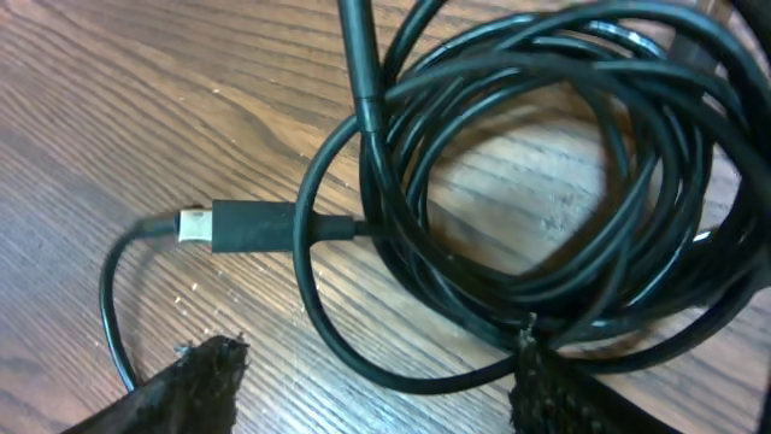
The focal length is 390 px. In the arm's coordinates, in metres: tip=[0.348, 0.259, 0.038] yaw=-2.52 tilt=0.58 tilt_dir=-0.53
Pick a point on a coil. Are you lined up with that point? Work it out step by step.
Coil: pixel (530, 181)
Spot straight below the gripper: (417, 324)
Gap right in the picture ≈ 0.040 m
Gap up in the picture ≈ 0.050 m
Picture right, in the arm's axes = (cos(yaw), sin(yaw)) = (cos(-2.52), sin(-2.52)) = (-0.813, -0.582)
Picture up, in the arm's axes = (-sin(yaw), cos(yaw)) = (0.582, -0.813)
Move = gap right · picture right + gap up · picture up = 0.040 · (-0.813, -0.582) + 0.050 · (0.582, -0.813) = (-0.003, -0.064) m
Goal = tip + move = (0.348, 0.259) + (-0.003, -0.064) = (0.345, 0.195) m
Length of the move = √((-0.003)² + (-0.064)²) = 0.064 m
Lined up (within 0.02 m)? 0.064 ≥ 0.02, so no
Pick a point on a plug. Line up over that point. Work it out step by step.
Plug: pixel (247, 226)
Spot straight below the gripper: (417, 324)
Gap right in the picture ≈ -0.028 m
Gap up in the picture ≈ 0.031 m
Picture right, in the arm's axes = (cos(yaw), sin(yaw)) = (cos(-2.52), sin(-2.52)) = (-0.813, -0.582)
Picture up, in the arm's axes = (-sin(yaw), cos(yaw)) = (0.582, -0.813)
Move = gap right · picture right + gap up · picture up = -0.028 · (-0.813, -0.582) + 0.031 · (0.582, -0.813) = (0.041, -0.009) m
Goal = tip + move = (0.348, 0.259) + (0.041, -0.009) = (0.389, 0.250) m
Length of the move = √(0.041² + (-0.009)²) = 0.042 m
Lined up already (within 0.02 m)? 0.042 ≥ 0.02, so no
